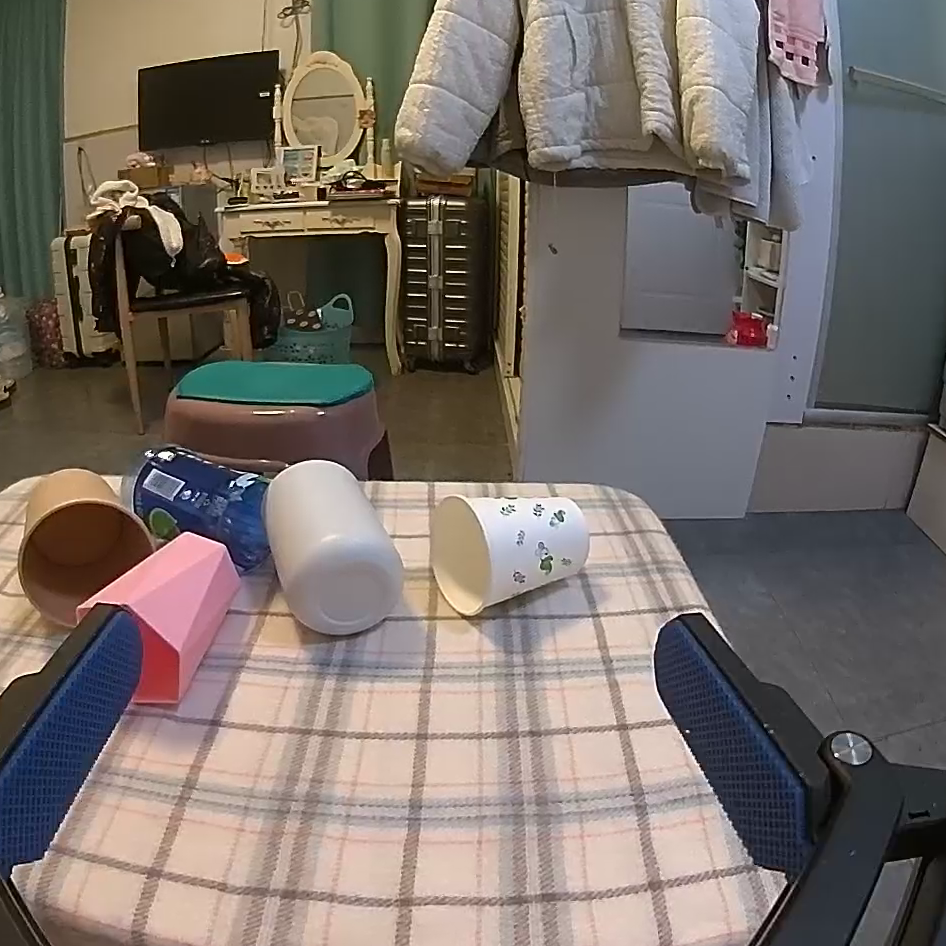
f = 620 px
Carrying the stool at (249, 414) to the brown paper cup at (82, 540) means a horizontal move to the left in the frame.
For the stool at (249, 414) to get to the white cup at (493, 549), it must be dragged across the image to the right.
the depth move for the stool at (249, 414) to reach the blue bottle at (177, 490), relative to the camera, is closer
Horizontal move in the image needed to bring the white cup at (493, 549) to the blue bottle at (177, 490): left.
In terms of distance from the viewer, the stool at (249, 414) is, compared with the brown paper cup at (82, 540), farther.
